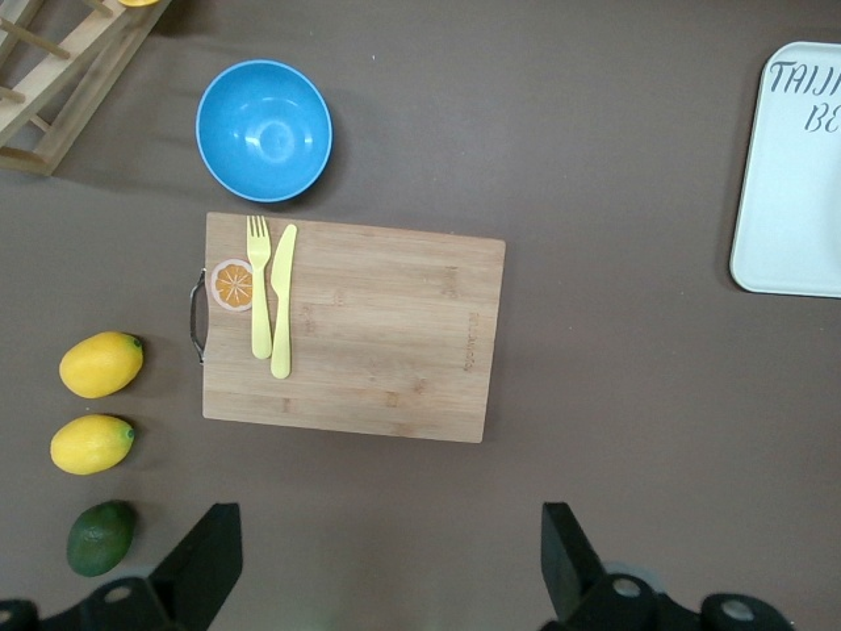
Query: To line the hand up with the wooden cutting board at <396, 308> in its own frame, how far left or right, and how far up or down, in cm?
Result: 2.2 centimeters to the left, 4.1 centimeters up
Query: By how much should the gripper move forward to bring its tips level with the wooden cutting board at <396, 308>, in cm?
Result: 41.3 centimeters
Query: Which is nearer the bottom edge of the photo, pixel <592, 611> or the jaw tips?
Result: pixel <592, 611>
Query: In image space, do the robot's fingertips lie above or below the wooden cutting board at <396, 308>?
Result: below
